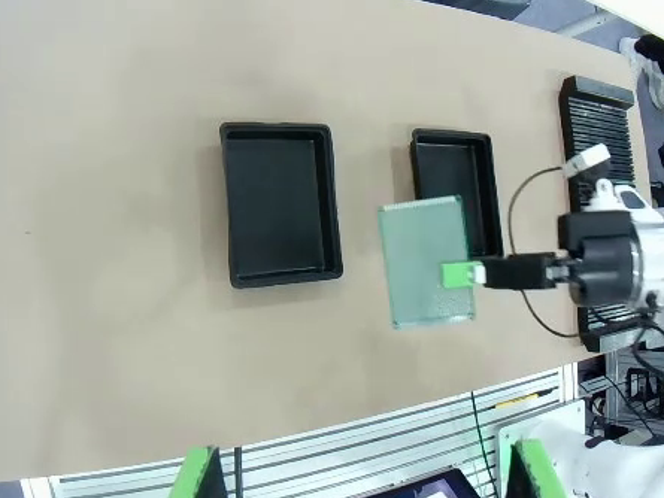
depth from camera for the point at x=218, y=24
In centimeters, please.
~63.4 cm
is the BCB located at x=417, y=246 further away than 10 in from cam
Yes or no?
Yes
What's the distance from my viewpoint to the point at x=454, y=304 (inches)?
~19.7 in
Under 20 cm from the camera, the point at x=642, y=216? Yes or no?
No
